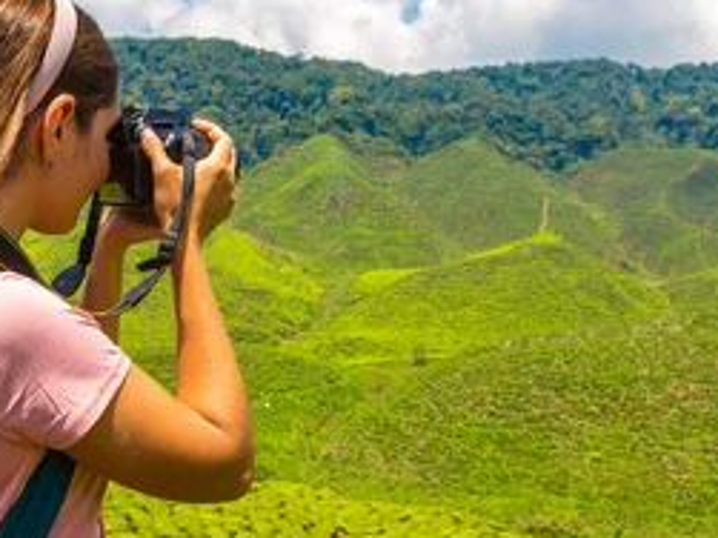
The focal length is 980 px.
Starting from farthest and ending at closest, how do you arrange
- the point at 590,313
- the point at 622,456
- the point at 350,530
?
the point at 590,313, the point at 622,456, the point at 350,530

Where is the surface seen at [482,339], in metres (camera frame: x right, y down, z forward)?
(6.08, 3.59, 50.42)

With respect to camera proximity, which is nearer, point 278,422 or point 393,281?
point 278,422

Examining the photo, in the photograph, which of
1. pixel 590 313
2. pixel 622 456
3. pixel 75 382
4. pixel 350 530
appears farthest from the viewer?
pixel 590 313

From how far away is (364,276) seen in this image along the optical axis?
7362 centimetres

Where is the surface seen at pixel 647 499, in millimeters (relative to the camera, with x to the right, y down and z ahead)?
(7356, 5960, 25898)

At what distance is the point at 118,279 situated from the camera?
1607mm

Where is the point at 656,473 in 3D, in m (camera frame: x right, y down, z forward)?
(7.90, 5.53, 27.08)

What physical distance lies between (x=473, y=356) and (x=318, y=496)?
17149 millimetres

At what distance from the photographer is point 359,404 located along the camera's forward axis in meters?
35.5

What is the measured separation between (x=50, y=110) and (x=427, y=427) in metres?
31.2

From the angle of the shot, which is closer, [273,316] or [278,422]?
[278,422]

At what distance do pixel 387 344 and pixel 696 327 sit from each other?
17220 millimetres

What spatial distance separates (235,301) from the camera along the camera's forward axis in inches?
2349

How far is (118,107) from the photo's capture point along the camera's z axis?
1.39 m

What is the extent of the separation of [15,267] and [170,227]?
226mm

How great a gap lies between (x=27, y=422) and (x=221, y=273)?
6551 centimetres

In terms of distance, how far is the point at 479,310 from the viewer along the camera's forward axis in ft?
176

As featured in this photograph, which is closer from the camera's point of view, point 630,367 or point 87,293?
point 87,293

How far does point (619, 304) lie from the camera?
2253 inches

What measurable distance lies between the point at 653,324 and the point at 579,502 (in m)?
12.1

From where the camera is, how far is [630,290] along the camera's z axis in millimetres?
60828

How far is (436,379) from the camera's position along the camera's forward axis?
3589cm
